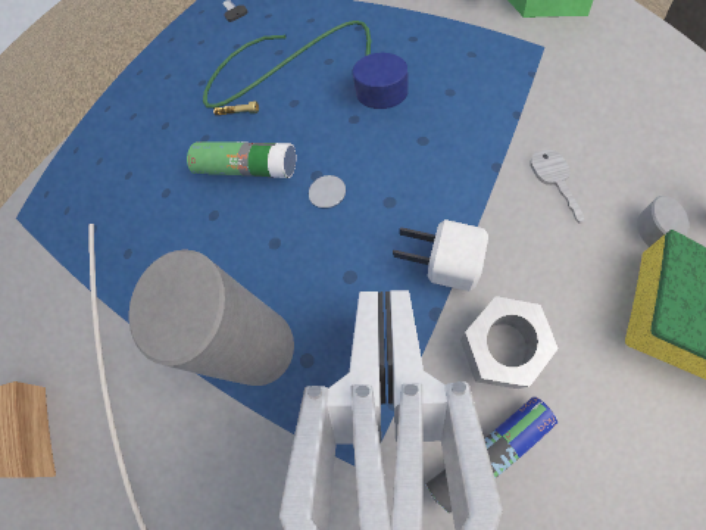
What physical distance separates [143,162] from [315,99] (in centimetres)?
14.0

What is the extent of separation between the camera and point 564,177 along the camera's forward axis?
20.6 centimetres

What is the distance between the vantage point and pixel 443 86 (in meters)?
0.25

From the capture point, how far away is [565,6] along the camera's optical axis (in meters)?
0.26

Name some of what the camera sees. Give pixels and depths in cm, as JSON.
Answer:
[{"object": "nut", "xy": [530, 331], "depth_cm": 16.8}, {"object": "battery", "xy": [505, 443], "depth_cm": 14.8}, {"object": "coin", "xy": [327, 192], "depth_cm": 22.5}, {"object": "charger", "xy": [452, 253], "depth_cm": 17.4}, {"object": "cylinder", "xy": [381, 80], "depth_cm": 22.7}, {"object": "key", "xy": [556, 177], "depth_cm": 20.6}]

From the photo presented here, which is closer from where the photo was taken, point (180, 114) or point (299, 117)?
point (299, 117)

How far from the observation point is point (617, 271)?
18.3 cm

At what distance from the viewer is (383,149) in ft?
0.76

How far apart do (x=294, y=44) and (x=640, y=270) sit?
0.996 feet

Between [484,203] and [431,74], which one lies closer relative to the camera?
[484,203]

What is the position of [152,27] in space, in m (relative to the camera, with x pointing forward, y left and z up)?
(1.708, 1.159, 1.310)

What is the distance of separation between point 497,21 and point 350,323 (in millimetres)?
279

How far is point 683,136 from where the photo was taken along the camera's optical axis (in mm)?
208

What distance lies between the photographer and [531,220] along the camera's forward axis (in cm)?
20.2

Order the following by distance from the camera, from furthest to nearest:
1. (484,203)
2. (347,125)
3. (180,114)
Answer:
(180,114) > (347,125) > (484,203)

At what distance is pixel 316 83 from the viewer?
26.4cm

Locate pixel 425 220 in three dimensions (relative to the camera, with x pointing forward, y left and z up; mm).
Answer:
(211, -40, 25)

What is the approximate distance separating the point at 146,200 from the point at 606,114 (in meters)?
0.34
